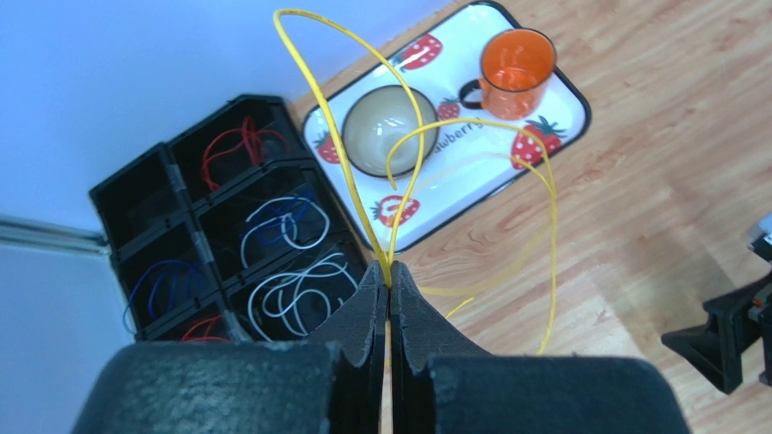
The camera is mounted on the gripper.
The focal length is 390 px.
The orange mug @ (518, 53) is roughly 9 cm across.
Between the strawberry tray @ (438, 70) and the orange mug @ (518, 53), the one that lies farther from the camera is the strawberry tray.
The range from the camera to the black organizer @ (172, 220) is 53 cm.
